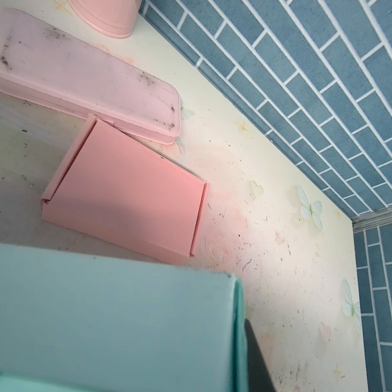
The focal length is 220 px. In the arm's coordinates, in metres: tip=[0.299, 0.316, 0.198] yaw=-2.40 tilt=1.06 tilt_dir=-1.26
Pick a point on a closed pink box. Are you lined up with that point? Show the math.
Closed pink box: pixel (126, 203)
Spot straight below the gripper: (119, 325)
Error right in the image ≈ -0.023 m, ignoring height (the point only appears right of the landing spot because of the viewpoint)
Error up in the image ≈ 0.107 m
Image right, in the arm's axes = (cos(yaw), sin(yaw)) = (cos(-2.40), sin(-2.40)) = (-0.737, -0.675)
Image up, in the arm's axes = (-sin(yaw), cos(yaw)) = (0.675, -0.737)
Move = error right * image right + error up * image up = -0.023 * (-0.737, -0.675) + 0.107 * (0.675, -0.737) = (0.089, -0.063) m
Goal = tip + move = (0.299, 0.316) + (0.089, -0.063) = (0.388, 0.253) m
Length of the move = sqrt(0.089^2 + (-0.063)^2) = 0.109 m
Lined up (within 0.02 m)? 0.109 >= 0.02, so no
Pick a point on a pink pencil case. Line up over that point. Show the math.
Pink pencil case: pixel (78, 78)
Spot straight below the gripper: (119, 325)
Error right in the image ≈ -0.098 m
Error up in the image ≈ 0.240 m
Image right, in the arm's axes = (cos(yaw), sin(yaw)) = (cos(-2.40), sin(-2.40)) = (-0.737, -0.675)
Image up, in the arm's axes = (-sin(yaw), cos(yaw)) = (0.675, -0.737)
Move = error right * image right + error up * image up = -0.098 * (-0.737, -0.675) + 0.240 * (0.675, -0.737) = (0.234, -0.111) m
Goal = tip + move = (0.299, 0.316) + (0.234, -0.111) = (0.533, 0.205) m
Length of the move = sqrt(0.234^2 + (-0.111)^2) = 0.259 m
Lined up to begin with (within 0.02 m)? 0.259 >= 0.02, so no
